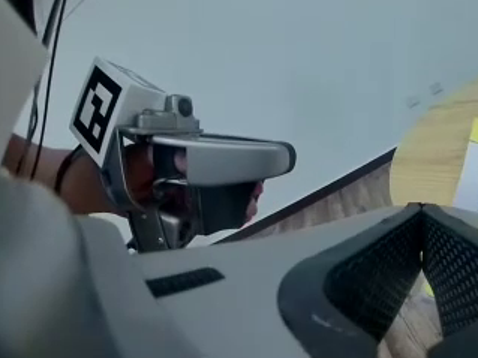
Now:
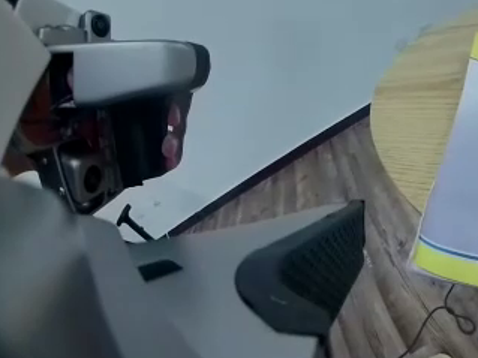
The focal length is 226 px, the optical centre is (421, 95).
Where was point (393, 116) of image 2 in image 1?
[408, 185]
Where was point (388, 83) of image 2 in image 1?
[405, 154]
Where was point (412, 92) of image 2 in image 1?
[424, 165]
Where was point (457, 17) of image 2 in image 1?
[462, 91]
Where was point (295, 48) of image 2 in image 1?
[313, 101]
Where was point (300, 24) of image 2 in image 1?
[318, 79]
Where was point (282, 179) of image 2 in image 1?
[291, 225]
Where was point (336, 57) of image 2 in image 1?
[350, 111]
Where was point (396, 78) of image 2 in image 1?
[410, 151]
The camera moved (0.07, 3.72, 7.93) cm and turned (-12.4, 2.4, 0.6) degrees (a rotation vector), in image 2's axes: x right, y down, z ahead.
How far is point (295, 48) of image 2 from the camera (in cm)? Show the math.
Same point in image 1: (313, 101)
Lens distortion: too large to triangulate
Depth ≈ 129.5 cm
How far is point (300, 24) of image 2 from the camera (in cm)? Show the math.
Same point in image 1: (318, 79)
Lens distortion: too large to triangulate
Depth ≈ 125.6 cm
